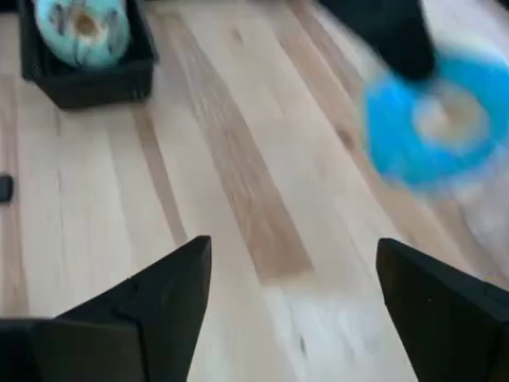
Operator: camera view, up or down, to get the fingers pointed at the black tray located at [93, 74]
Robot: up
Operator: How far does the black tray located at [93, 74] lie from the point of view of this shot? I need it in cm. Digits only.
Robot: 30.5
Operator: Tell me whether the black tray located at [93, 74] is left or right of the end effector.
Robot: left
